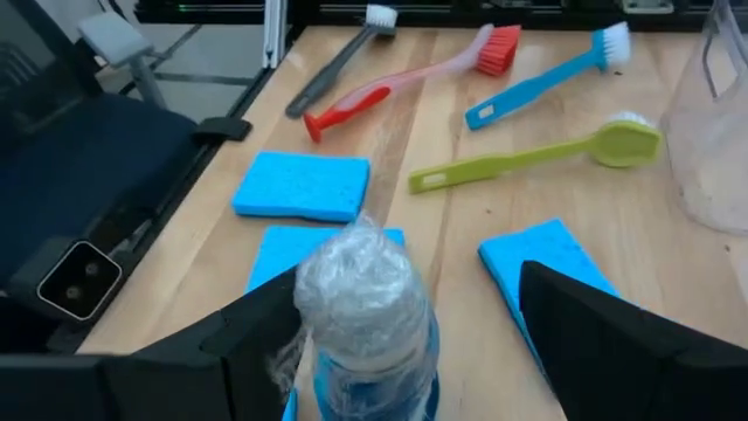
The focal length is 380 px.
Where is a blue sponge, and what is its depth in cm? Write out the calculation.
Location: (305, 186)
Edges: (242, 182), (365, 190)
Apparent size = √((365 - 242)² + (190 - 182)²) = 123 px
Actual size ≈ 10.5 cm
Distance from the camera = focal length × actual size / apparent size = 380 × 10.5 / 123 = 32.4 cm
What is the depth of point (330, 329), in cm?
9.2
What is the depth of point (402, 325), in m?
0.098
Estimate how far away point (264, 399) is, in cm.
7.3
